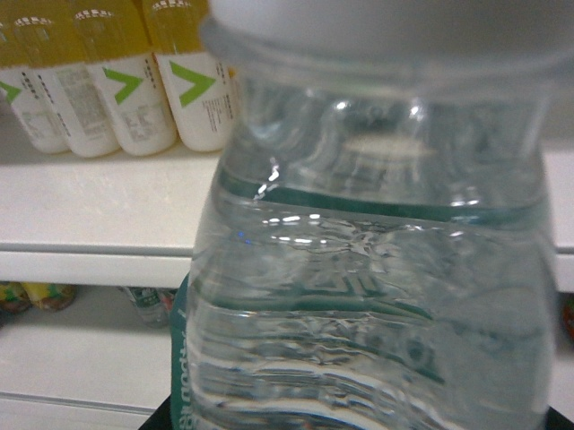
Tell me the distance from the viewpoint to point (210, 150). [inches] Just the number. 15.0
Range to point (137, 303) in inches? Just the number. 21.5
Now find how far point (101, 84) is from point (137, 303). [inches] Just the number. 13.0
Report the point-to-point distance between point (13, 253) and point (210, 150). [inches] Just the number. 7.7
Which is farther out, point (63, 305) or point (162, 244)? point (63, 305)
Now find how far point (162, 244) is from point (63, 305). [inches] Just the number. 20.0
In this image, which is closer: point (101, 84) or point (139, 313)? point (101, 84)
